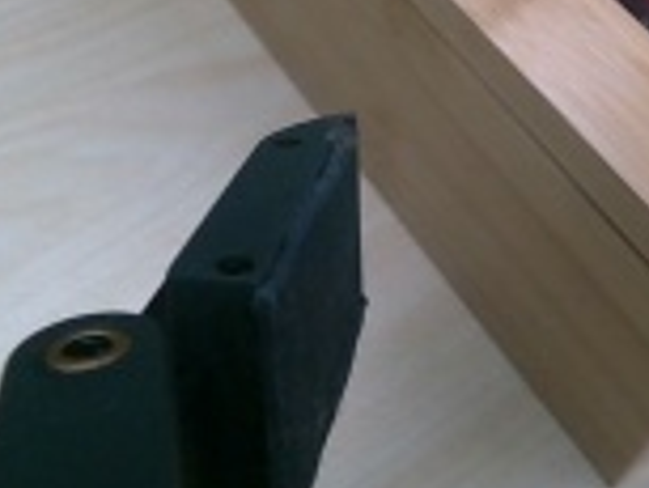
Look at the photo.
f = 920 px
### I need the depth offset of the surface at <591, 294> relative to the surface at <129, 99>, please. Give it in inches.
-3.7

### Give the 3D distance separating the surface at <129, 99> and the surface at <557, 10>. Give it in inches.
5.3

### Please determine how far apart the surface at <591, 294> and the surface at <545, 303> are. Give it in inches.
0.8

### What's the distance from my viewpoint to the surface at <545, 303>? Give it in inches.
6.9

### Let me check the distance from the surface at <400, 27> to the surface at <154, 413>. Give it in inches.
4.7

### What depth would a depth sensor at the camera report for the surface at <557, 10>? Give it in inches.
5.8

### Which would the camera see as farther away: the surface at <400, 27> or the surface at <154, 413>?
surface at <400, 27>

